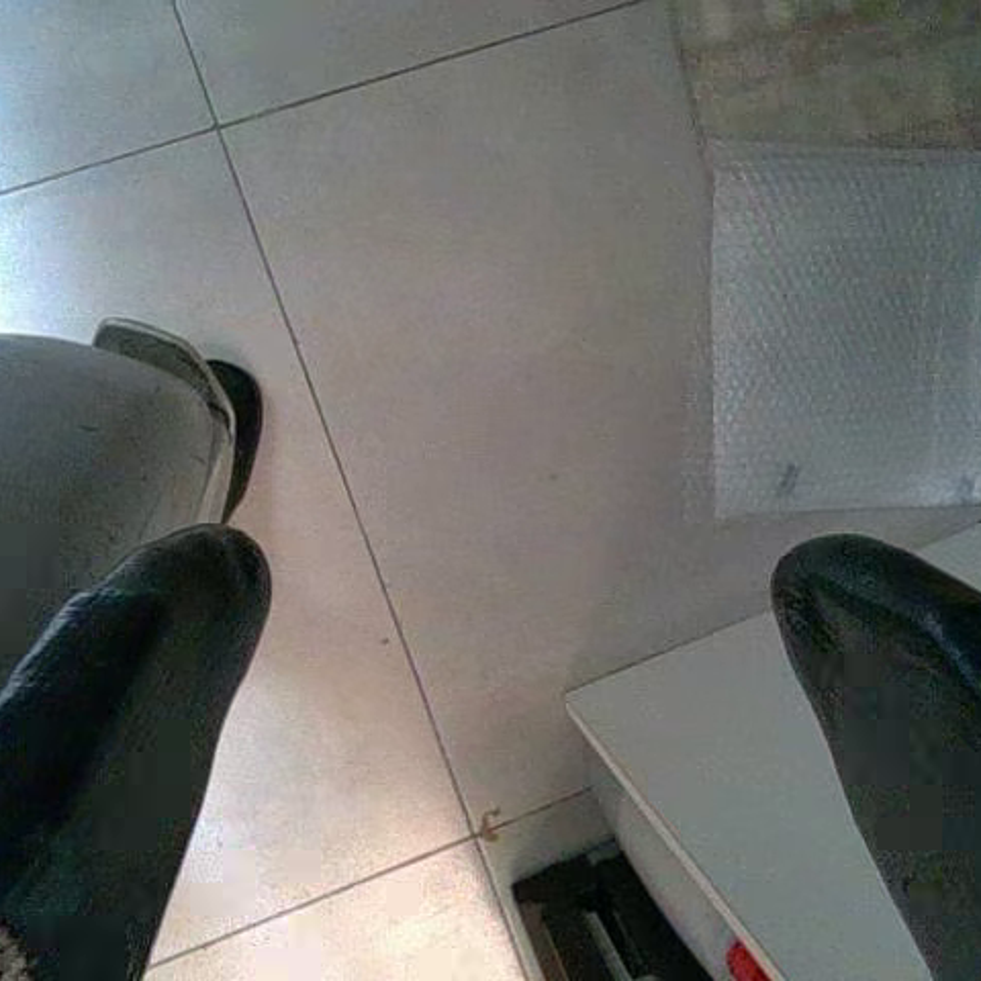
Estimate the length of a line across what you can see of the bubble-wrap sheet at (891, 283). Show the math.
Actual span ≈ 26.0 cm
Edge pixels: (891, 152), (891, 503)
Span in pixels = 503 − 152 = 351 px
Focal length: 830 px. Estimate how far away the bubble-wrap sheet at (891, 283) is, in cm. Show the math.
Depth = focal length × actual span / span in pixels = 830 × 26.0 / 351 = 61.5 cm
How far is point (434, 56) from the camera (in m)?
0.56
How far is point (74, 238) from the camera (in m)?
0.54
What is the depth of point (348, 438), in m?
0.59
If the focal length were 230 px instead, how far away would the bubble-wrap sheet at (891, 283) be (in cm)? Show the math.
Depth = focal length × actual span / span in pixels = 230 × 26.0 / 351 = 17.0 cm
